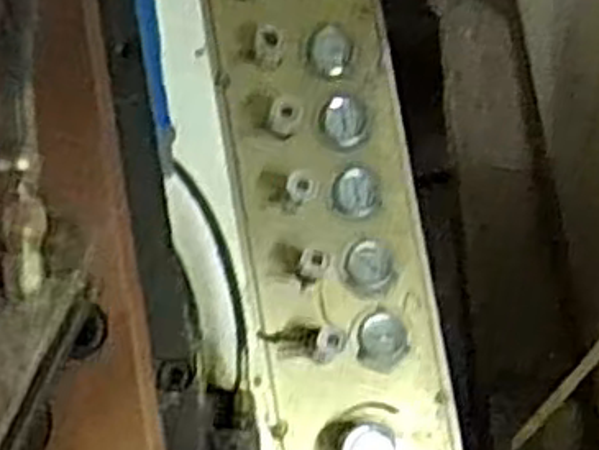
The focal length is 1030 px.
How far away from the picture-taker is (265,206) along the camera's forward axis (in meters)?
0.976

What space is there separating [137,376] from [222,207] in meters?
0.466

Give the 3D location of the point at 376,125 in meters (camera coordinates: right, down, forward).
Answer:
(0.078, -0.097, 1.019)

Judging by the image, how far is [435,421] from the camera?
0.961 m

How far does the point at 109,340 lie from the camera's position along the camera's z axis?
0.472m

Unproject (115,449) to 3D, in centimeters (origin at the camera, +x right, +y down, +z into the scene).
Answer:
(-7.9, 9.9, 46.4)

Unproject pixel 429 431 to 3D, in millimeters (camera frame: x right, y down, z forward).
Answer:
(123, 195, 959)

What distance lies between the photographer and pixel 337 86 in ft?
3.351

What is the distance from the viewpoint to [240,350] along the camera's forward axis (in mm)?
893

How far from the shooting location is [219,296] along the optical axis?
88.8 centimetres

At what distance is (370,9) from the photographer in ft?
3.371

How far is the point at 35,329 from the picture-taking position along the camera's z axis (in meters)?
0.432

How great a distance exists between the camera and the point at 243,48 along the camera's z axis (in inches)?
39.70
